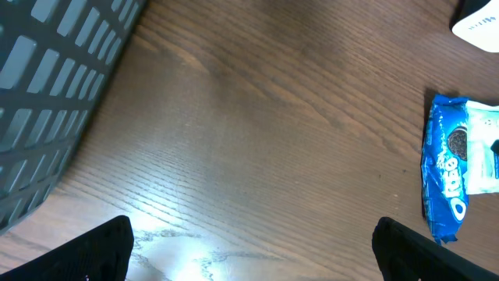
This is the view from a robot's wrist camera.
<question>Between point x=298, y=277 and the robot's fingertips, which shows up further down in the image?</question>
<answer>point x=298, y=277</answer>
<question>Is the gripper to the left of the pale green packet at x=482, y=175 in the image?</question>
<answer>yes</answer>
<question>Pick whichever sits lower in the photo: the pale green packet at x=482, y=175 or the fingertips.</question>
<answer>the fingertips</answer>
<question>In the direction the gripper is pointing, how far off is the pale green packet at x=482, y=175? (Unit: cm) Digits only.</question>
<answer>21.7</answer>
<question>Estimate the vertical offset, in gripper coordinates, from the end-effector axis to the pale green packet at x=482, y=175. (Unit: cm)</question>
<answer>down: 12.0</answer>
